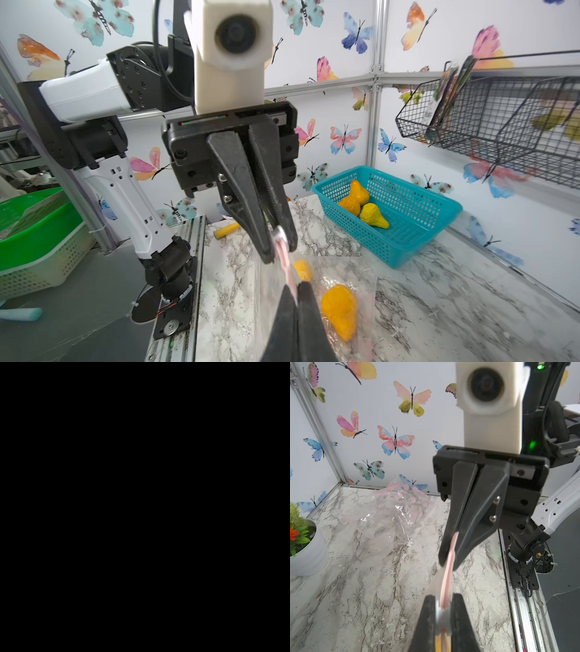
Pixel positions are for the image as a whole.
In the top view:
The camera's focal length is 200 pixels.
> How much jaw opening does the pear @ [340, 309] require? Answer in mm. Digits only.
62
